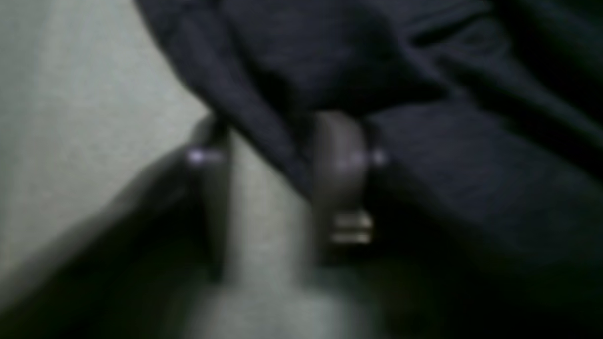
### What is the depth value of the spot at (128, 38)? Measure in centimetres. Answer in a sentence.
Relative to the camera, the spot at (128, 38) sits at a depth of 11.4 centimetres.

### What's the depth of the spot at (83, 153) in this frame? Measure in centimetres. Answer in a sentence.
Seen from the camera, the spot at (83, 153) lies at a depth of 10.7 centimetres.

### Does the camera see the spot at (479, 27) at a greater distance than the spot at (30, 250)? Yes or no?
Yes

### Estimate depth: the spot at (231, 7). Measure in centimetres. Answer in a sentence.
The camera sees the spot at (231, 7) at a depth of 11.1 centimetres.

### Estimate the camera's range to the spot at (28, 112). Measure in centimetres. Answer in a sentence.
In camera coordinates, the spot at (28, 112) has a depth of 10.8 centimetres.

